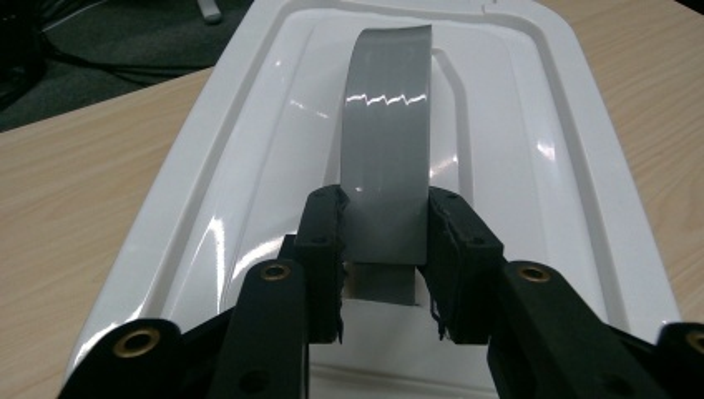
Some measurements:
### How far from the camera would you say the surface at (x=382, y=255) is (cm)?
It's 10.9 cm away.

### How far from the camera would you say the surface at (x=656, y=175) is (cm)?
It's 30.2 cm away.

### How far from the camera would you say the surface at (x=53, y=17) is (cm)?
It's 146.7 cm away.

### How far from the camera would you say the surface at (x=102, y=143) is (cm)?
It's 30.8 cm away.

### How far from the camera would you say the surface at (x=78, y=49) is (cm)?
It's 137.1 cm away.

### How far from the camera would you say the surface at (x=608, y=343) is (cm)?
It's 5.4 cm away.

